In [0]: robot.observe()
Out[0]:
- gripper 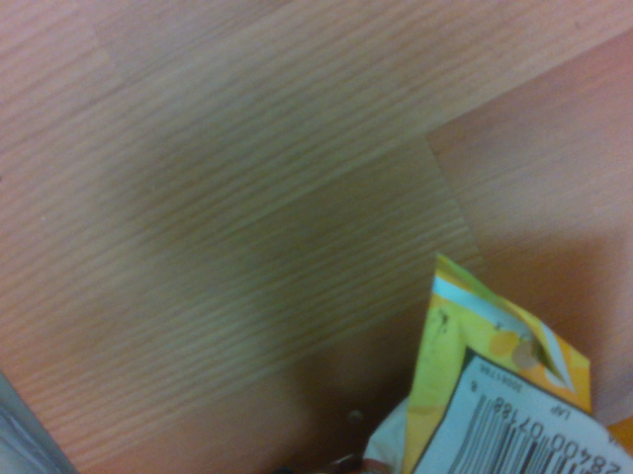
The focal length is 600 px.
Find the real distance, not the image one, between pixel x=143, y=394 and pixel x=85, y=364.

Roughly 1.9 cm.

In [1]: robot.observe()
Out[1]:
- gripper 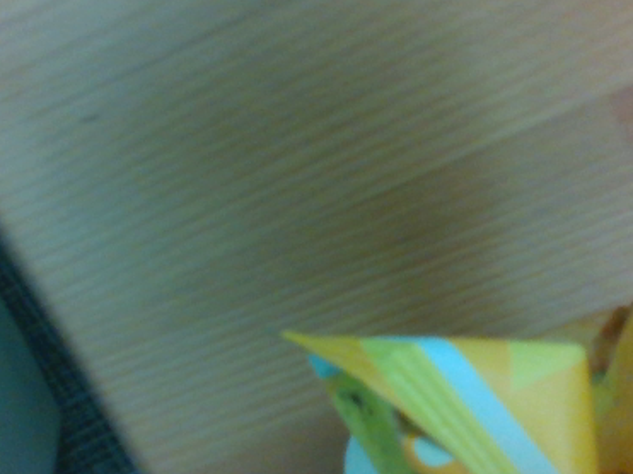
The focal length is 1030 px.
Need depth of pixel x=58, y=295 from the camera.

Roughly 26.0 cm.

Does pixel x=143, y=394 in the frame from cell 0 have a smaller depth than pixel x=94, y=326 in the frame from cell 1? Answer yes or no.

Yes.

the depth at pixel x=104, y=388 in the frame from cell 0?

Roughly 18.6 cm.

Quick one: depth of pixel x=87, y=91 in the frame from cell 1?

Roughly 24.9 cm.

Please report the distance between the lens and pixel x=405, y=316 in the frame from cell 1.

Roughly 26.7 cm.

